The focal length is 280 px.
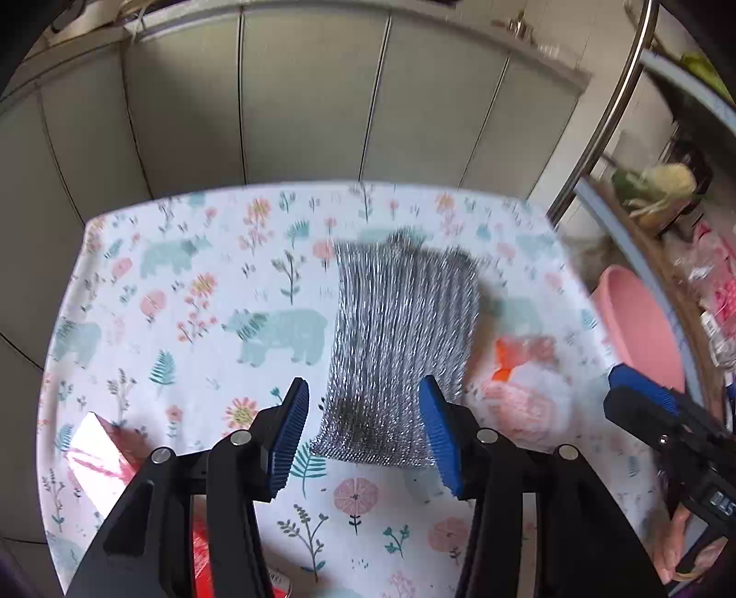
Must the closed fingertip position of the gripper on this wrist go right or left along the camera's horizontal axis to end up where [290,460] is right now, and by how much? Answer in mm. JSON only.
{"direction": "left", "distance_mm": 25}

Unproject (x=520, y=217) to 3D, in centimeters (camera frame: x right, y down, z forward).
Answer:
(17.7, -11.0, 27.6)

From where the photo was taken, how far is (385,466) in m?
0.13

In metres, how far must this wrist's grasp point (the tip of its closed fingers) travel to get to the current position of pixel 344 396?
0.02

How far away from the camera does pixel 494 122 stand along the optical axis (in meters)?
0.74

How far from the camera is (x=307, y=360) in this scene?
16.0cm

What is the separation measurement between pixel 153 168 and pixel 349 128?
2.216ft

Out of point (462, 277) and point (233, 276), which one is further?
point (233, 276)

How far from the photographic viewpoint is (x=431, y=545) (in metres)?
0.11

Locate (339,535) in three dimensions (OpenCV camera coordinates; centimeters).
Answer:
(-1.3, 11.1, 11.0)

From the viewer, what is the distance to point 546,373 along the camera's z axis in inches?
5.34

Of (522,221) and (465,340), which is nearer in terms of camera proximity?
(465,340)

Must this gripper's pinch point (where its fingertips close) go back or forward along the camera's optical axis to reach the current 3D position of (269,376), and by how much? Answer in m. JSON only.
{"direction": "forward", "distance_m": 0.020}

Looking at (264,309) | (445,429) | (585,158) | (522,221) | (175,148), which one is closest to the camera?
(445,429)

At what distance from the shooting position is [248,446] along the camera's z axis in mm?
71

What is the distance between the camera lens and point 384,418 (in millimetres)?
142

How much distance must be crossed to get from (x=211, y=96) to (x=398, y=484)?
936 mm

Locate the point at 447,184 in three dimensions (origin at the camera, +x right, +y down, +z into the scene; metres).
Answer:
(0.318, -0.496, 0.982)

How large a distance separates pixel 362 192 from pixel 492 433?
0.22m

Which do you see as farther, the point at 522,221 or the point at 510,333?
the point at 522,221

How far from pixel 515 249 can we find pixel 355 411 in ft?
0.73

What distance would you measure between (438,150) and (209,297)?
94.6 centimetres

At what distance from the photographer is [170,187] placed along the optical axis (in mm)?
749

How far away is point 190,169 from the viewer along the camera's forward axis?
72.0cm

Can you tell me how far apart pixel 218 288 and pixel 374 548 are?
185mm

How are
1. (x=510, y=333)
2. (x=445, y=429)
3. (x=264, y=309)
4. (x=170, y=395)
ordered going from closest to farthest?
(x=445, y=429) → (x=170, y=395) → (x=264, y=309) → (x=510, y=333)

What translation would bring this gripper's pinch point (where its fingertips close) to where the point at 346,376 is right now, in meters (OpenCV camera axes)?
(-0.010, -0.001, 0.020)
